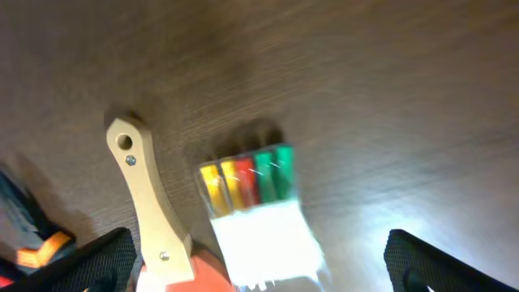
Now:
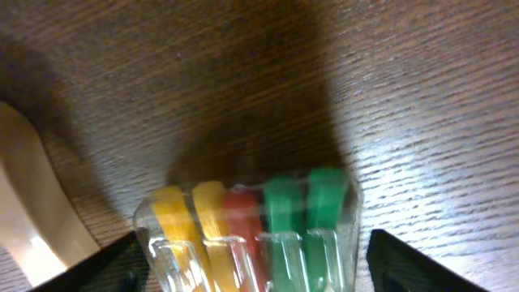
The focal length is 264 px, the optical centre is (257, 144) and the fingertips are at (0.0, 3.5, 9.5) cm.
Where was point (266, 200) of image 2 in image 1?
[256, 161]
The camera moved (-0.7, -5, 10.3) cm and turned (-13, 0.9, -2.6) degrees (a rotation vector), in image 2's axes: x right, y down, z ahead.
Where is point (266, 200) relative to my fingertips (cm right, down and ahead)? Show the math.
In image 1: (256, 161)
Lens distortion: small
Corrected for the turn = (256, 161) rotated by (13, -0.9, 2.6) degrees = (252, 101)
Parallax in y = 101 − 200 = -99 px
Pixels from centre = 101 − 144 = -43 px
Depth = (focal length × move down − pixels from centre × move ahead) / parallax = (264 × (-5) − (-43) × 10.3) / (-99) = (-1320 − (-442.9)) / (-99) = -877.1 / (-99) = 8.9 cm
Right of the camera = (x − centre x) × depth / focal length = (266 − 257) × 8.9 / 264 = 0.3 cm
Down from the camera = (y − centre y) × depth / focal length = (200 − 144) × 8.9 / 264 = 1.9 cm
From the fingertips = (right, down, depth) − fingertips = (0.3, 1.9, 8.9) − (0.0, 3.5, 9.5) = (0.3, -1.6, -0.6) cm
Would closing now pinch that exact spot? maybe
